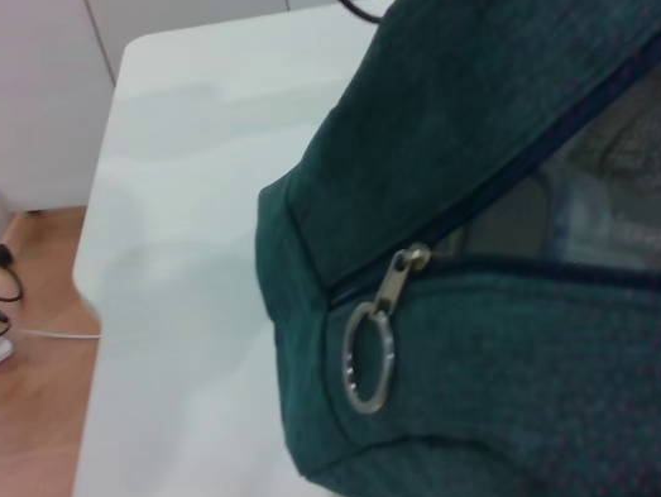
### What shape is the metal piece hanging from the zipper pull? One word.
Ring

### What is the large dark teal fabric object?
A zippered bag

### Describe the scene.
A dark teal fabric bag with an open zipper rests on a white surface. A metal ring hangs from the zipper pull. At the left, a brown floor is visible with some cables on it.

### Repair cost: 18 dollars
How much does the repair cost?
18 dollars

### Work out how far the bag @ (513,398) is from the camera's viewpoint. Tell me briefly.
The distance from the camera to the bag @ (513,398) is 17.7 cm.

